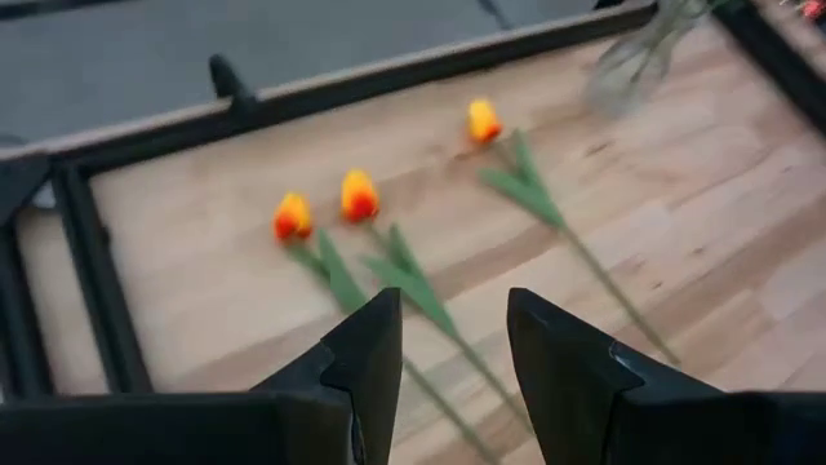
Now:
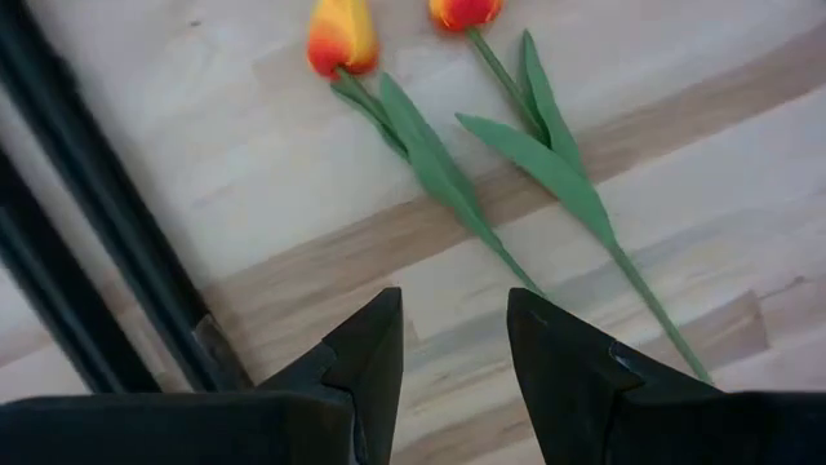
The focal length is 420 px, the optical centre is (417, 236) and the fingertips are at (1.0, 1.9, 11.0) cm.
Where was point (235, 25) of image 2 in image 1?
[227, 215]
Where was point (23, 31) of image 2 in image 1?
[92, 211]
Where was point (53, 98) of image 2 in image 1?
[98, 246]
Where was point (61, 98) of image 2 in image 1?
[101, 249]
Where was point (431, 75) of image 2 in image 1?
[342, 243]
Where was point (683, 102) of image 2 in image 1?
[483, 258]
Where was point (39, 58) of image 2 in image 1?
[96, 228]
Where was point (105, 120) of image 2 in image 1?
[122, 264]
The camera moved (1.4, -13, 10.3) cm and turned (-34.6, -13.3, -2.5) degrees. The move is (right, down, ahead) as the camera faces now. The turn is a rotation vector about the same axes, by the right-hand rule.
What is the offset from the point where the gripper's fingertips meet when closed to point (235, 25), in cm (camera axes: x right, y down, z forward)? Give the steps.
In image 1: (227, 215)
Lens distortion: small
Corrected for the turn = (227, 215) rotated by (34.6, 13.3, 2.5) degrees = (313, -80)
Parallax in y = -80 - 25 = -105 px
Pixels from centre = -80 - 236 = -316 px
Depth = (focal length · move down - pixels from centre · move ahead) / parallax = (420 · (-13) - (-316) · 10.3) / (-105) = (-5460 - (-3254.8)) / (-105) = -2205.2 / (-105) = 21.0 cm
Right of the camera ≈ -9.2 cm
Down from the camera ≈ -10.7 cm
From the fingertips = (right, down, depth) - fingertips = (-9.2, -10.7, 21.0) - (1.0, 1.9, 11.0) = (-10.2, -12.6, 10.0) cm
Between the fingers? no
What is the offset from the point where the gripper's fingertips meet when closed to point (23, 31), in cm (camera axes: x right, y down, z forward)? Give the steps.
In image 1: (92, 211)
Lens distortion: small
Corrected for the turn = (92, 211) rotated by (34.6, 13.3, 2.5) degrees = (177, -79)
Parallax in x = 177 - 23 = 154 px
Pixels from centre = 177 - 417 = -240 px
Depth = (focal length · move right - pixels from centre · move ahead) / parallax = (420 · 1.4 - (-240) · 10.3) / 154 = (588 - (-2472)) / 154 = 3060 / 154 = 19.9 cm
Right of the camera ≈ -18.8 cm
Down from the camera ≈ -9.8 cm
From the fingertips = (right, down, depth) - fingertips = (-18.8, -9.8, 19.9) - (1.0, 1.9, 11.0) = (-19.8, -11.7, 8.9) cm
Between the fingers? no
